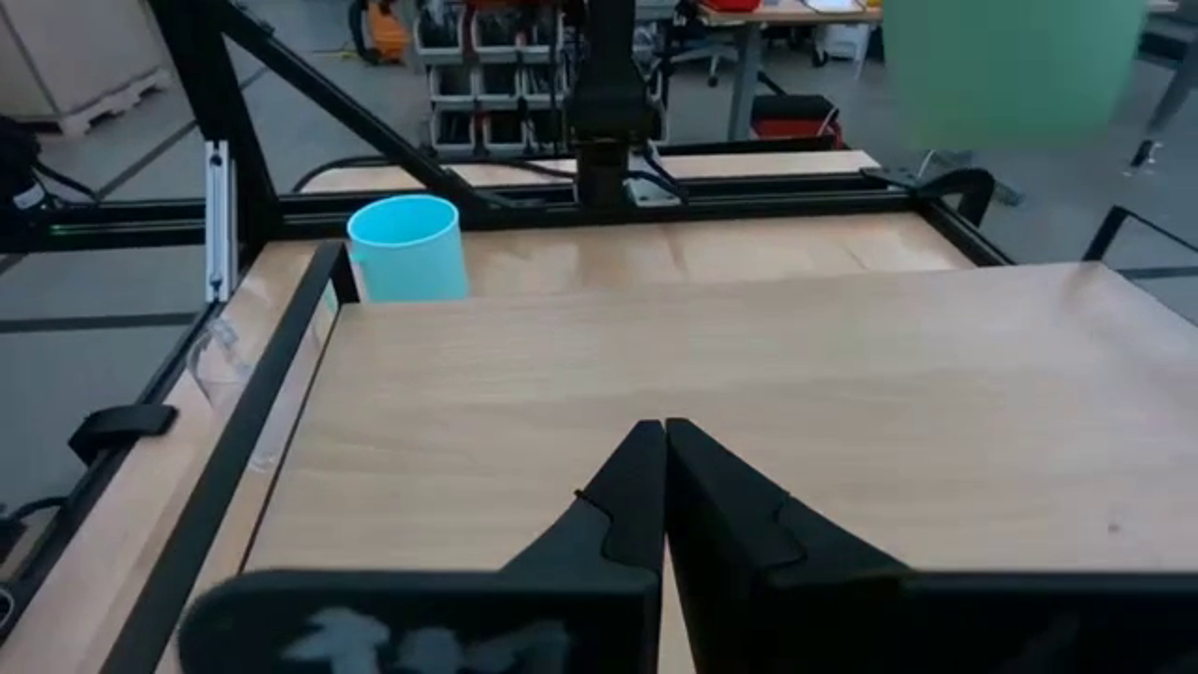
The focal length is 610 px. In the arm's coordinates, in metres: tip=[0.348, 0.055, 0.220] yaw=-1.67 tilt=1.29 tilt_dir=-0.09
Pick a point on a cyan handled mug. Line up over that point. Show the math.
Cyan handled mug: pixel (425, 251)
Going straight down, the gripper lands at: (647, 669)
Error right in the picture ≈ -0.150 m
Error up in the picture ≈ 0.332 m
Picture right, in the arm's axes = (cos(yaw), sin(yaw)) = (cos(-1.67), sin(-1.67)) = (-0.099, -0.995)
Picture up, in the arm's axes = (-sin(yaw), cos(yaw)) = (0.995, -0.099)
Move = error right · picture right + error up · picture up = -0.150 · (-0.099, -0.995) + 0.332 · (0.995, -0.099) = (0.345, 0.116) m
Goal = tip + move = (0.348, 0.055) + (0.345, 0.116) = (0.693, 0.171) m
Length of the move = √(0.345² + 0.116²) = 0.364 m
Lined up before moving (within 0.02 m)? 0.364 ≥ 0.02, so no
